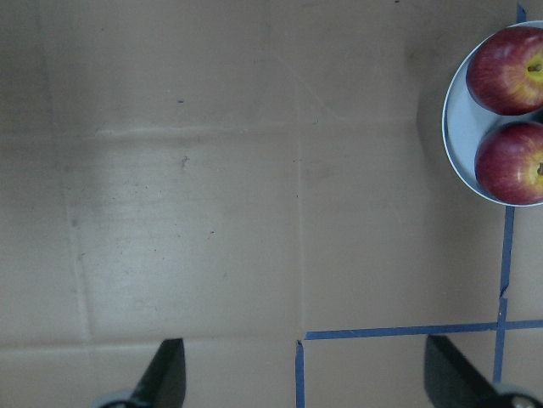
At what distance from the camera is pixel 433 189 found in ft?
1.392

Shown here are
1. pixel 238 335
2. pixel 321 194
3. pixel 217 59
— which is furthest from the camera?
pixel 238 335

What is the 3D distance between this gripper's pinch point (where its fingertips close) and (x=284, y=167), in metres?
0.275

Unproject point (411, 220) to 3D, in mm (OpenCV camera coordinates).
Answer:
(151, 16, 431)

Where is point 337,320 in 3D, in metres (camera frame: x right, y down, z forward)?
(0.074, 0.131, 0.452)

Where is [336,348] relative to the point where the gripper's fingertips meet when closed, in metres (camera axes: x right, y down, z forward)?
(0.062, 0.109, 0.299)

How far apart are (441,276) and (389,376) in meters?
0.135

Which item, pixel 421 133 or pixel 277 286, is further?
pixel 277 286

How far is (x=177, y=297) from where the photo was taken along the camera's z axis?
44.3 cm

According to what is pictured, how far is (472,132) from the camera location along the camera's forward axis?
406 millimetres

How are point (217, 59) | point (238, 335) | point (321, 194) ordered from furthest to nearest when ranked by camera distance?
1. point (238, 335)
2. point (321, 194)
3. point (217, 59)

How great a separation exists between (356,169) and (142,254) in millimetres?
250

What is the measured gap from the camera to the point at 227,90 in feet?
1.317

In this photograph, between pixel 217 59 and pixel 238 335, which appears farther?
pixel 238 335

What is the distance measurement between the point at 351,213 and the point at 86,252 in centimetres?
29.3

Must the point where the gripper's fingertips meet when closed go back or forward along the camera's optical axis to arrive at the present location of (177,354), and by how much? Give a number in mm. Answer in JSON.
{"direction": "back", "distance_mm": 25}

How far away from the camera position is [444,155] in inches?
16.41

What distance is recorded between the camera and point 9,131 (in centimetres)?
40.6

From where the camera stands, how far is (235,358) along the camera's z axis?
1.507 ft

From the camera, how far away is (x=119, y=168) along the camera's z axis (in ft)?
1.361

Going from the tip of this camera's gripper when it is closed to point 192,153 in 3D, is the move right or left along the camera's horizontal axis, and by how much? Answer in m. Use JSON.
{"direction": "left", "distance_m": 0.097}

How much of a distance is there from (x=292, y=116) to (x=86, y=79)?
0.211 m

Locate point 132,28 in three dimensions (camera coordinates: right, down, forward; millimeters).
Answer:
(-138, -175, 389)

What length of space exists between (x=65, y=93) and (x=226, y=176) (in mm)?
182

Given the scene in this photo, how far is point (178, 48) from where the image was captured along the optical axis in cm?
39.3

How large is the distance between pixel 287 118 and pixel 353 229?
139mm

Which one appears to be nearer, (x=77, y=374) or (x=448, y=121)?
(x=448, y=121)
